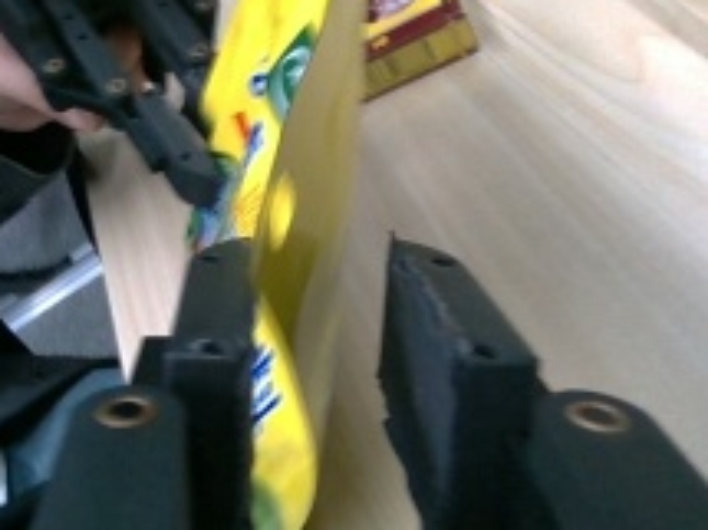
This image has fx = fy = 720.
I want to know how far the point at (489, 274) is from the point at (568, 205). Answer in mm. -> About 36 mm.
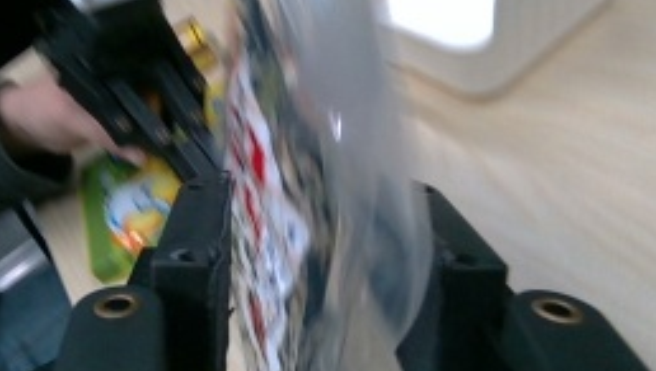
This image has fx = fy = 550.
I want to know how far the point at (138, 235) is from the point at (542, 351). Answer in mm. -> About 326 mm.
